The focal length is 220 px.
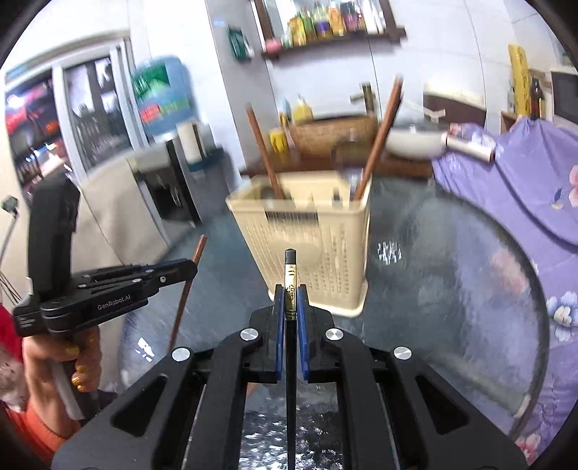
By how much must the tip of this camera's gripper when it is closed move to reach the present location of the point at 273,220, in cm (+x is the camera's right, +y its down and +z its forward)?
(-1.6, -5.0, 8.5)

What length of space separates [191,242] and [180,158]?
52.6cm

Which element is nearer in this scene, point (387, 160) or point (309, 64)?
point (387, 160)

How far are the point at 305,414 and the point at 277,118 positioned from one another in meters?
1.33

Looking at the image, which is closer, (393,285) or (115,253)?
(393,285)

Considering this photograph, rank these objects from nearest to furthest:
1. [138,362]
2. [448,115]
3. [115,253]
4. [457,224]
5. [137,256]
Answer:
1. [138,362]
2. [457,224]
3. [448,115]
4. [115,253]
5. [137,256]

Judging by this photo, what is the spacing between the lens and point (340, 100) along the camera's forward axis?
1.00m

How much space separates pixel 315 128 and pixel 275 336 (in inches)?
31.21

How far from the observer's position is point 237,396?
0.05 m

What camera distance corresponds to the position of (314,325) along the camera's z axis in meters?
0.09

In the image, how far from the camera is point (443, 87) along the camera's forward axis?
0.59m

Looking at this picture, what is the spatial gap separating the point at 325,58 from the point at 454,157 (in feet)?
2.69

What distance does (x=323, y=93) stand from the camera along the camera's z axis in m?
1.01

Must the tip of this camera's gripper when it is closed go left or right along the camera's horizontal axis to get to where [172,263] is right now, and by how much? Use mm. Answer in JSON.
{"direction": "left", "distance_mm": 98}

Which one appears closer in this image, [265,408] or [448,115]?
[265,408]

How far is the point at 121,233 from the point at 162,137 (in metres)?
0.52

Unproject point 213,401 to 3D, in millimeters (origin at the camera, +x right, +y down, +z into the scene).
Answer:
(-20, 45, 44)

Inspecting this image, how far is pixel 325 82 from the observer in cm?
97.0

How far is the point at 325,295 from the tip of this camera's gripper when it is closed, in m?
0.14

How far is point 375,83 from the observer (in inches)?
34.11

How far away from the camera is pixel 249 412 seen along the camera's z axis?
6.96 inches

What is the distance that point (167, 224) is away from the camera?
1.09 metres

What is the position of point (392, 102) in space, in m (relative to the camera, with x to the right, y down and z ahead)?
(0.092, -0.117, 0.157)

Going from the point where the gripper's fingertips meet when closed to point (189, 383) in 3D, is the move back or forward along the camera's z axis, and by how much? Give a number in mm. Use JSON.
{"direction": "back", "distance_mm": 75}

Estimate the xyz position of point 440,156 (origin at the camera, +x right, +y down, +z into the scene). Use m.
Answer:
(0.525, -0.267, 0.604)

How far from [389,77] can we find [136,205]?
1457 mm

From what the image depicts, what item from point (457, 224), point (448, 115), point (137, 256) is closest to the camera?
point (457, 224)
